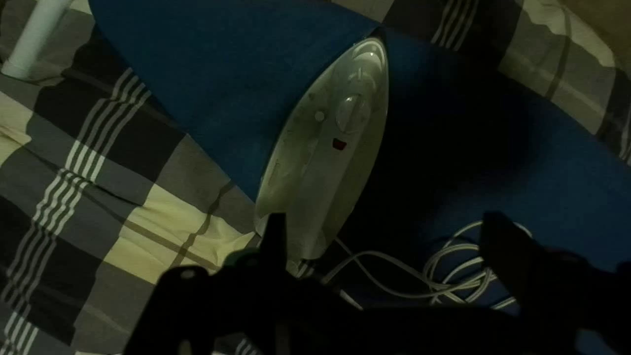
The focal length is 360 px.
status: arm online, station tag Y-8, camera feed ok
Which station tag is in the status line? Y-8
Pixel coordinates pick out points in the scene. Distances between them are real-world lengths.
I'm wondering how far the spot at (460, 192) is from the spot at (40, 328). Estimated: 563 millimeters.
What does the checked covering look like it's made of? It looks like woven cloth.
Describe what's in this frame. A pale clothes iron with a coiled light cord rests on a dark blue surface over checked fabric, with dark gripper parts along the bottom edge.
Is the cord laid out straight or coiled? loosely coiled
